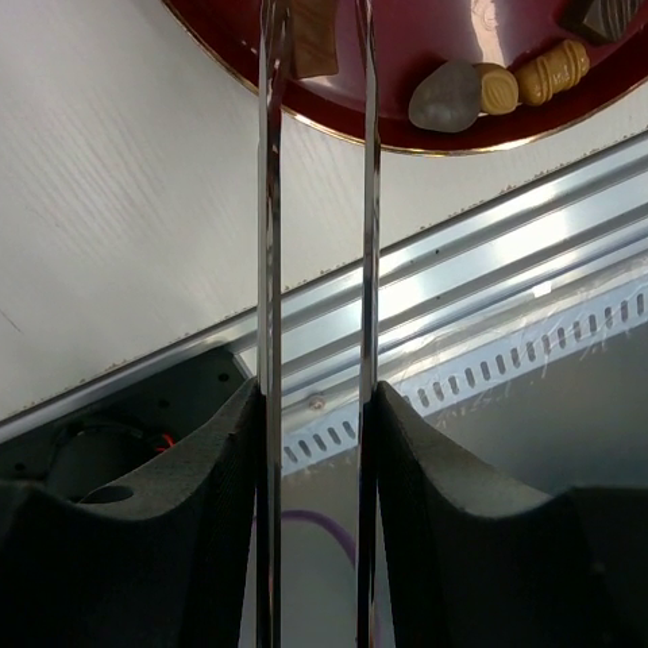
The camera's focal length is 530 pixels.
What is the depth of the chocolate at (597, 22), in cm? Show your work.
Physical span ≈ 2.9 cm
Endpoints: (559, 22), (629, 22)
Span in pixels = 629 - 559 = 70 px
Distance from the camera = focal length × physical span / span in pixels = 530 × 2.9 / 70 = 22.0 cm
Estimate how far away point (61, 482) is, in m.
0.277
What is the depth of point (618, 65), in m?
0.249
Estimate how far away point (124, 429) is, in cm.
31.4
